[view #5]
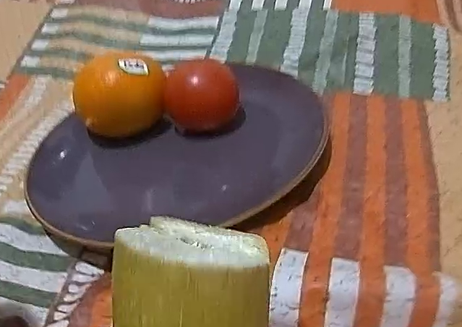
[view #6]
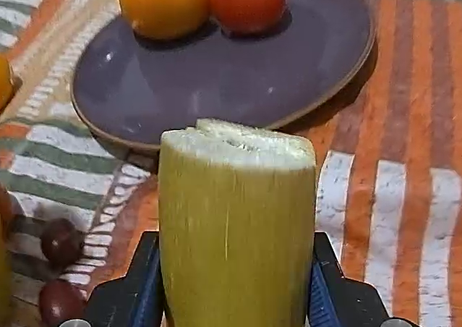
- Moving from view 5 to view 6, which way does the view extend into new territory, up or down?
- Down
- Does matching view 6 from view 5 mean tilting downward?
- Yes
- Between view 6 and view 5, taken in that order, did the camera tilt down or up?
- Up
